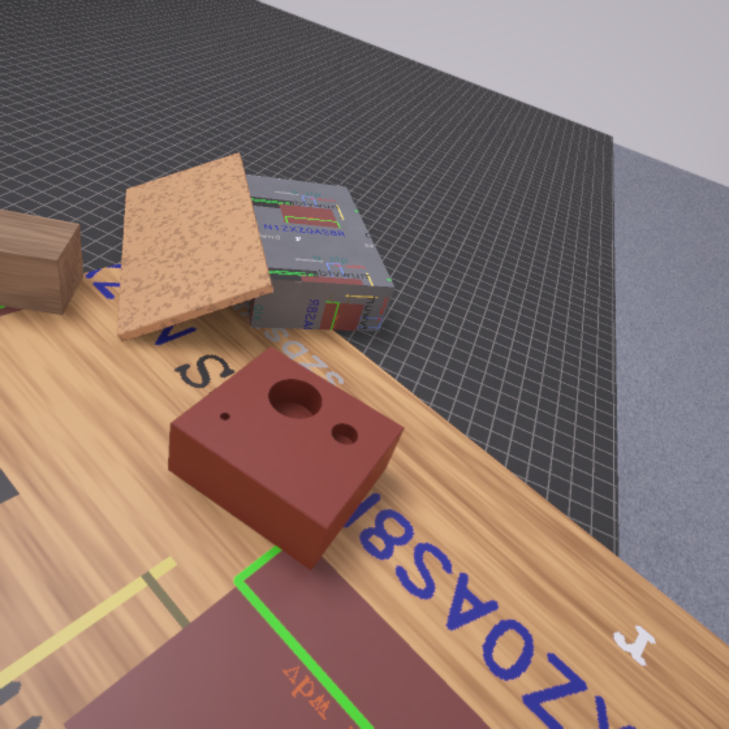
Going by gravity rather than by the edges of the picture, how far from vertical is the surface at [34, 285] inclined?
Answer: 0 deg
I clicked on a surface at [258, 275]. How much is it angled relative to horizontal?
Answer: 27 deg
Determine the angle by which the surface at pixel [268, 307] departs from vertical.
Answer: 0 deg
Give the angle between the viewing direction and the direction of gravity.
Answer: 50 deg
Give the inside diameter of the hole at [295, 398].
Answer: 25 millimeters
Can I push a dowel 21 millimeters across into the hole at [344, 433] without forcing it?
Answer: no
